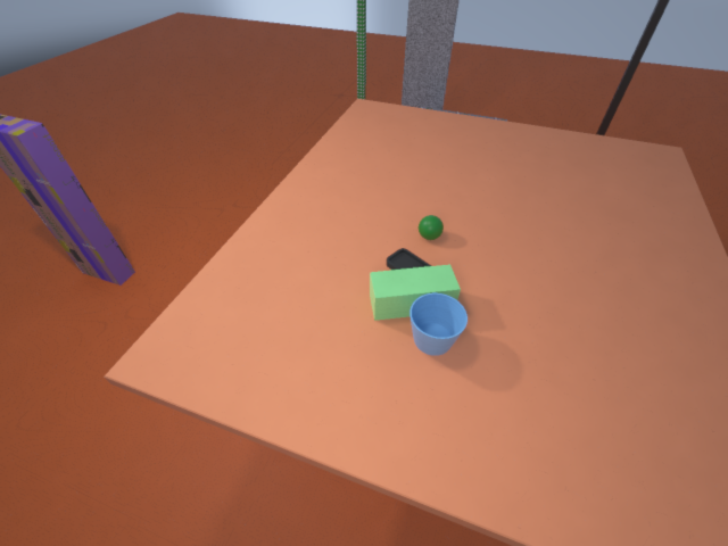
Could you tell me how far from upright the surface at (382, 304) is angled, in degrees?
About 0 deg
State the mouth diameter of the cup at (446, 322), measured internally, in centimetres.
About 9cm
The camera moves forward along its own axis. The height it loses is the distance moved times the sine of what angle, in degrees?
About 46 deg
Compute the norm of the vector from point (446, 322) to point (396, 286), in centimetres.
About 11cm
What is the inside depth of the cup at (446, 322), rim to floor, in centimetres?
About 7cm
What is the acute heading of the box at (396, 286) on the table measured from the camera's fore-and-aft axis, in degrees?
About 82 deg
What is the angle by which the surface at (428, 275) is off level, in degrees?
About 0 deg
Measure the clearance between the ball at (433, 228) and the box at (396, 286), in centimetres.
About 13cm
